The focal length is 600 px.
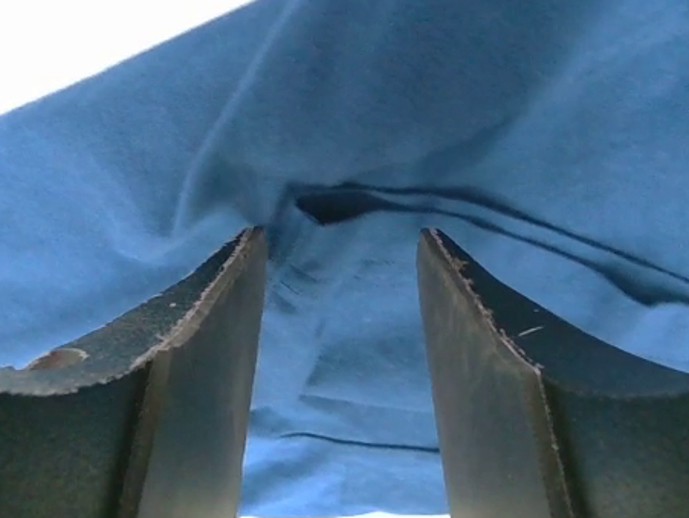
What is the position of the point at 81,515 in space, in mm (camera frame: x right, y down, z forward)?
(-27, 27, 63)

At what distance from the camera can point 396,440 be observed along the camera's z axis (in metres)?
0.232

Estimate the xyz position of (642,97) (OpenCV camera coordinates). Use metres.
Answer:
(0.076, -0.041, 0.150)

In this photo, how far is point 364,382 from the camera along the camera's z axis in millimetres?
206

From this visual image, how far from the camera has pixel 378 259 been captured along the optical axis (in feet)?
0.593

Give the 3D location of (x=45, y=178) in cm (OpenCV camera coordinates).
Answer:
(-9.5, -2.6, 18.7)

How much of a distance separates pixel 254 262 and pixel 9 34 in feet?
0.343

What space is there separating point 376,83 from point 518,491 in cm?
10.7

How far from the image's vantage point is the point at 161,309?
0.102m

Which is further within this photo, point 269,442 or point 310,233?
point 269,442

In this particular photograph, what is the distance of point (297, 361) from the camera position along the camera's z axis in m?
0.206

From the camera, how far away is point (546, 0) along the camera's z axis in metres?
0.136

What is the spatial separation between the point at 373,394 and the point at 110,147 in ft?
0.389

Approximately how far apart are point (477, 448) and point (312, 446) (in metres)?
0.156

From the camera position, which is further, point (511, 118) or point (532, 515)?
point (511, 118)

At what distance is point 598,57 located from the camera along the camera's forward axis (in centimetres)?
14.5

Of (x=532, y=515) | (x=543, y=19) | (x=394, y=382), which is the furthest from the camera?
(x=394, y=382)

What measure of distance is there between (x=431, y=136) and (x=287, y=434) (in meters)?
0.138

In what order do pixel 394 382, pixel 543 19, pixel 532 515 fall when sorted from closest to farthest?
pixel 532 515 < pixel 543 19 < pixel 394 382

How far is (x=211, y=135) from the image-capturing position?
167 millimetres

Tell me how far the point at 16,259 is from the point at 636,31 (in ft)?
0.666

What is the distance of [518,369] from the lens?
0.076 metres

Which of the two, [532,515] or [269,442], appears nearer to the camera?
[532,515]
